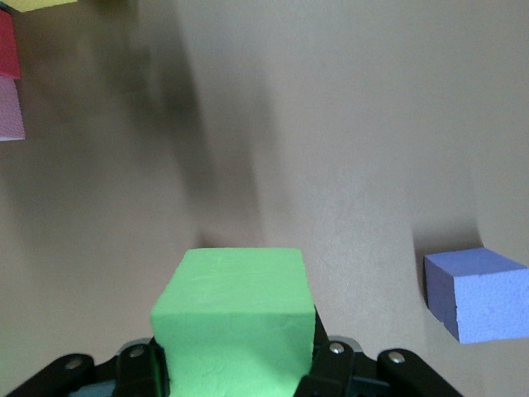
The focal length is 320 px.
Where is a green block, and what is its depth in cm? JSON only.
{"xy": [234, 319], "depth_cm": 11.2}
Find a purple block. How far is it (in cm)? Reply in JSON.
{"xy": [479, 293], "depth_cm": 25.4}
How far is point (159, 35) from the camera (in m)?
0.305
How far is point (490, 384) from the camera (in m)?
0.325
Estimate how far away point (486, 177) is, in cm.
30.1
